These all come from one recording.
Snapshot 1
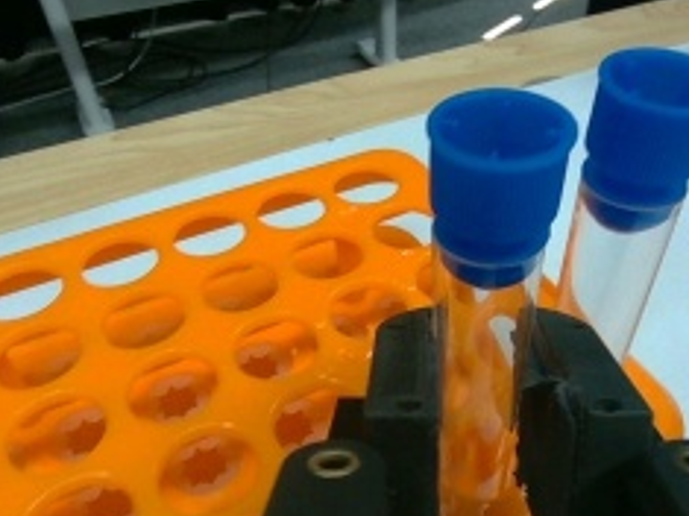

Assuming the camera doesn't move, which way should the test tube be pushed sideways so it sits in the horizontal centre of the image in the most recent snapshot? Left
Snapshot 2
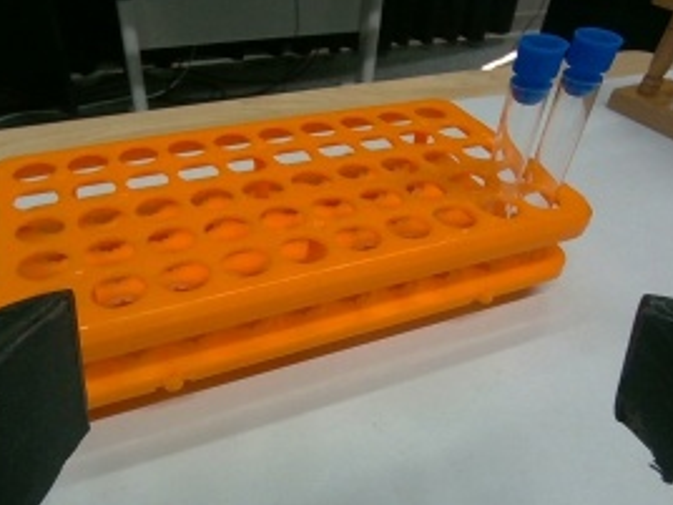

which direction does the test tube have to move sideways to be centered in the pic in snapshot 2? Left
